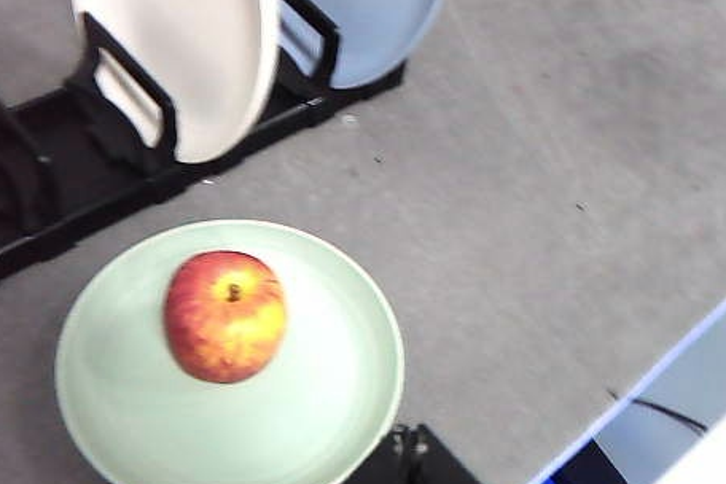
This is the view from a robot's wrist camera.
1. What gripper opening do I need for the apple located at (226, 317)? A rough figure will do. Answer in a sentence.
A grasp on the apple located at (226, 317) requires a jaw opening of about 7 cm.
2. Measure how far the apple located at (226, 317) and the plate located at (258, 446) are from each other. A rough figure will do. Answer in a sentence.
The apple located at (226, 317) and the plate located at (258, 446) sit about 8 cm from each other.
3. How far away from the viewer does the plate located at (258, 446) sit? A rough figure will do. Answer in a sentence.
The picture puts the plate located at (258, 446) at a depth of 43 cm.
